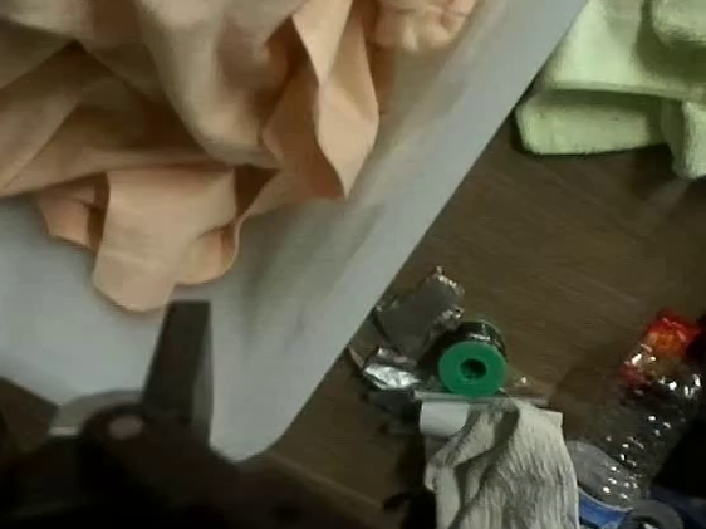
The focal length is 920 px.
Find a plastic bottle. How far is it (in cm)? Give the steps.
Pixel: (650, 406)
Opposite edges: (579, 520), (693, 324)
Span in the image = √((693 - 579)² + (520 - 324)²) = 227 px
Physical span ≈ 16.1 cm
Distance from the camera = focal length · physical span / span in the image = 920 · 16.1 / 227 = 65.3 cm
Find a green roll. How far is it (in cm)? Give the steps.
Pixel: (470, 368)
Opposite edges: (437, 368), (505, 368)
Span in the image = 505 - 437 = 68 px
Physical span ≈ 4.9 cm
Distance from the camera = focal length · physical span / span in the image = 920 · 4.9 / 68 = 66.3 cm
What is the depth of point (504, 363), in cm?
69.2
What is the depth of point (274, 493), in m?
0.095
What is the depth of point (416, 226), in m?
0.264
